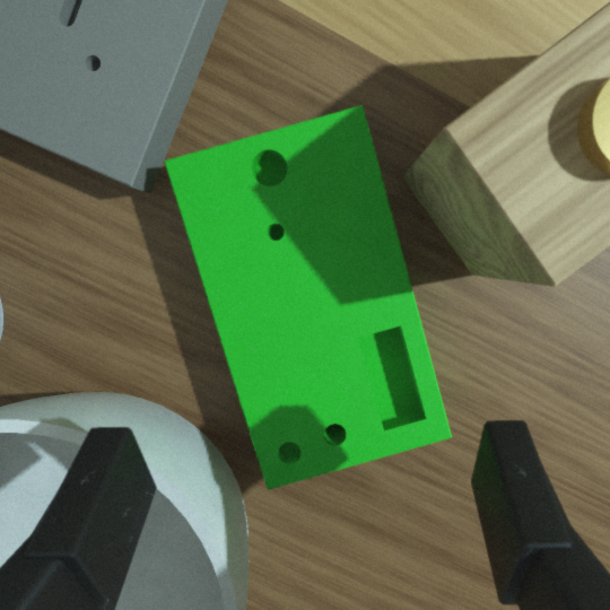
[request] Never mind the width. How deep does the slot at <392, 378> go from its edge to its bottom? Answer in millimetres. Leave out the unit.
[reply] 9
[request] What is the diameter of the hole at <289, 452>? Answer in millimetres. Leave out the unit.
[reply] 8
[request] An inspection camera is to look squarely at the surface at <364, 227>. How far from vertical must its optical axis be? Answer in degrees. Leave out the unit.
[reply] 0
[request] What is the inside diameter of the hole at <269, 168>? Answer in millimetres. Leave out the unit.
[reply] 11
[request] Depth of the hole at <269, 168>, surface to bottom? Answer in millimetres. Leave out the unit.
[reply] 9
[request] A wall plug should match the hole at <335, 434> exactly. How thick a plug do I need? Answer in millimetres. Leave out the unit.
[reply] 8
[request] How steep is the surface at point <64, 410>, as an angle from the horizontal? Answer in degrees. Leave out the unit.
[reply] 86
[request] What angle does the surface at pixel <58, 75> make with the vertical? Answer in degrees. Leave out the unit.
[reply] 90
